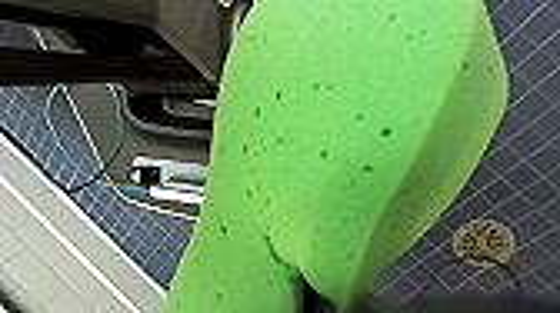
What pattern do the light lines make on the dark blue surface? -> A grid of squares
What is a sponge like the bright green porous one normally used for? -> Cleaning or wiping surfaces
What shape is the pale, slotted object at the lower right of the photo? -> It is round.
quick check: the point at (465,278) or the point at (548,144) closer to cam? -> point at (548,144)
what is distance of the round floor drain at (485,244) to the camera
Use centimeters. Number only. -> 65.1
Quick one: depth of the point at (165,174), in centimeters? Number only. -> 45.8
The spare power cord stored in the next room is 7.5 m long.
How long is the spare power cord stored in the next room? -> The spare power cord is 7.5 m long.
